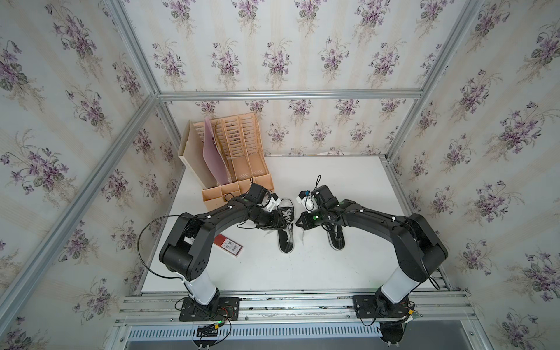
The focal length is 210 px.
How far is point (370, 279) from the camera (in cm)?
81.8
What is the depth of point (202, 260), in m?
0.478
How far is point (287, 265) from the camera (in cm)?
85.3
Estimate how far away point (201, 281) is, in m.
0.561
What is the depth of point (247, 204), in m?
0.685
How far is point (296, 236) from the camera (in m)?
0.922
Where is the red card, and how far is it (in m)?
(223, 242), 0.889 m
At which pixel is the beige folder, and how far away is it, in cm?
(190, 151), 87.7 cm
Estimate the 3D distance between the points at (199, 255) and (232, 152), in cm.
78.3
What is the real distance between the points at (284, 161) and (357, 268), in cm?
65.8
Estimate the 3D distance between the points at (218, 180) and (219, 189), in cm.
4.3
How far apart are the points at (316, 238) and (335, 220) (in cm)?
27.6
